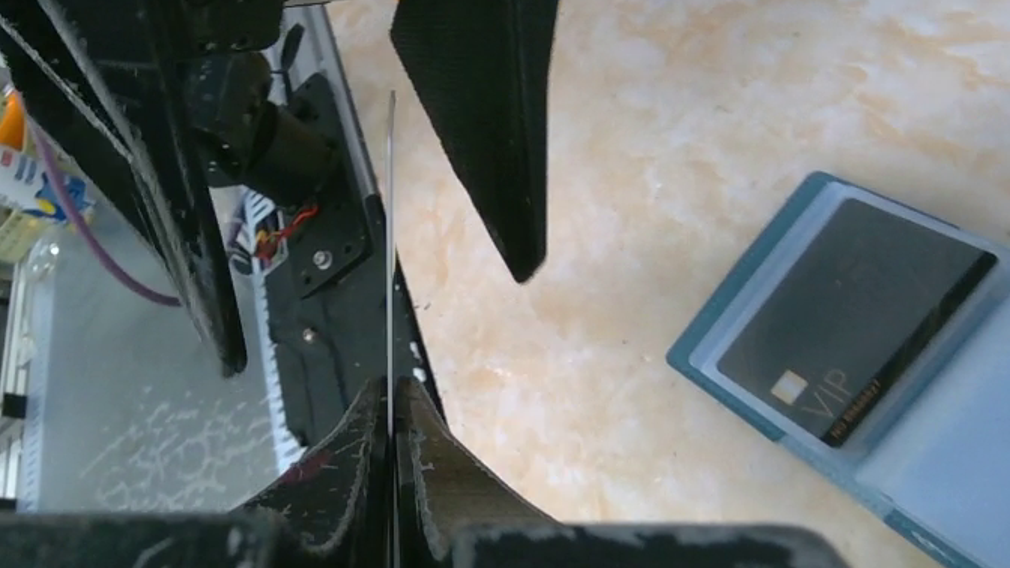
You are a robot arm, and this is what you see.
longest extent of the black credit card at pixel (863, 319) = 84 mm
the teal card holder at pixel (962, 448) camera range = 211 mm
